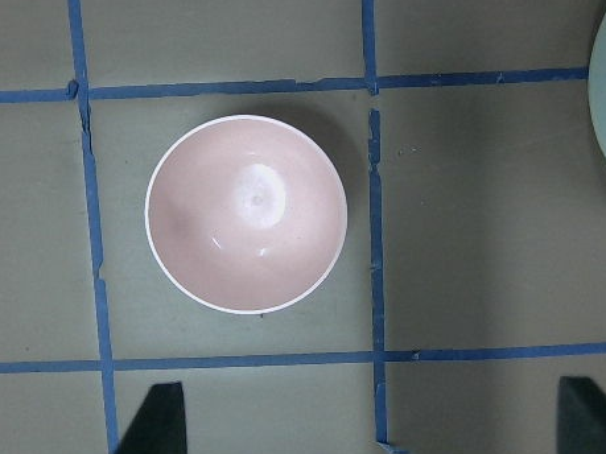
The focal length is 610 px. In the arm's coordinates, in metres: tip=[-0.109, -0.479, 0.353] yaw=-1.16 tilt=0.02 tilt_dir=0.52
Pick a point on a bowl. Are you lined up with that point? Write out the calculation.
Bowl: pixel (246, 207)
Going straight down, the gripper lands at: (339, 215)
Gap right in the image ≈ -0.078 m
Gap up in the image ≈ 0.002 m
Image right, in the arm's axes = (cos(yaw), sin(yaw)) = (cos(-1.16), sin(-1.16)) = (0.399, -0.917)
Image up, in the arm's axes = (-sin(yaw), cos(yaw)) = (0.917, 0.399)
Move = gap right * image right + gap up * image up = -0.078 * (0.399, -0.917) + 0.002 * (0.917, 0.399) = (-0.029, 0.072) m
Target = tip + move = (-0.109, -0.479) + (-0.029, 0.072) = (-0.138, -0.407) m
Length of the move = sqrt((-0.029)^2 + 0.072^2) = 0.078 m
Lined up (within 0.02 m)? 0.078 >= 0.02, so no
